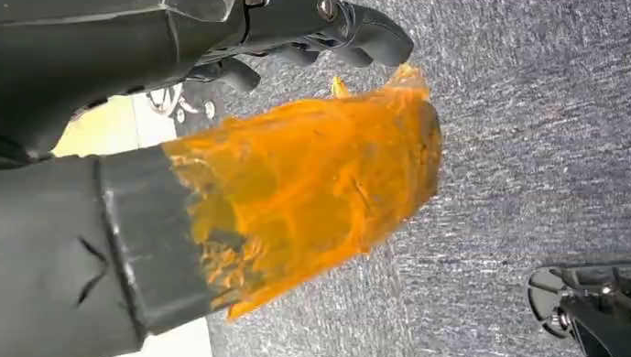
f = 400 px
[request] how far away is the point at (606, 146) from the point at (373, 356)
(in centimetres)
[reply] 54.4
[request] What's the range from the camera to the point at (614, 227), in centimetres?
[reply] 48.7
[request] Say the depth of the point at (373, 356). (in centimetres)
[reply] 78.5
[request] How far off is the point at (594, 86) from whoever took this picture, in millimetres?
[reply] 486
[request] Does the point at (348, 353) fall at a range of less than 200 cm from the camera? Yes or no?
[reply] yes
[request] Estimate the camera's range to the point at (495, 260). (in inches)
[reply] 23.6
